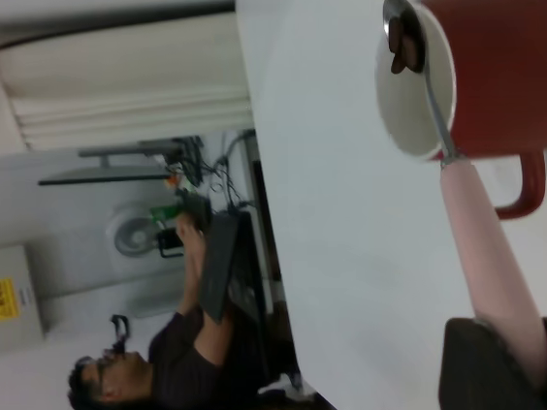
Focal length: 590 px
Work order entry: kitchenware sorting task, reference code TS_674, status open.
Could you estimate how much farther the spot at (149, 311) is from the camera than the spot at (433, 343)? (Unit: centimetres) Around 256 cm
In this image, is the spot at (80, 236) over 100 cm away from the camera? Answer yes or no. Yes
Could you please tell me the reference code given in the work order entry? TS_674
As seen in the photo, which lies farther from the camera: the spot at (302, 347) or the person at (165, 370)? The person at (165, 370)
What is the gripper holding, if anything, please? A spoon with a pink handle
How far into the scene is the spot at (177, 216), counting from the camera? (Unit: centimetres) Around 226 cm
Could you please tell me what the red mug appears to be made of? The red mug appears to be made of glazed ceramic.
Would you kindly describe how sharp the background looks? Somewhat blurry and soft
